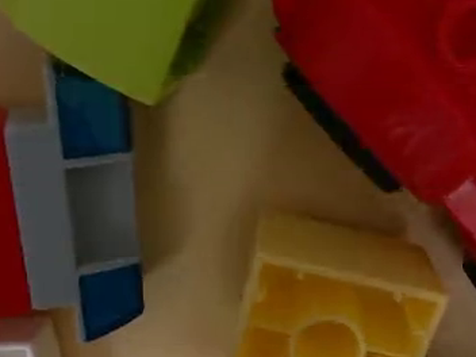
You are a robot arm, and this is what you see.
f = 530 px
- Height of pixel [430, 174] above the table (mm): 28
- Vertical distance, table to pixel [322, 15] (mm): 25
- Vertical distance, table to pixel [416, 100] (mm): 28
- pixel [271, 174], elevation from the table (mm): 0
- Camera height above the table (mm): 98
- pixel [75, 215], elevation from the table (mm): 16
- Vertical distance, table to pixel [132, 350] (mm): 0
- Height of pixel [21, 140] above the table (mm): 19
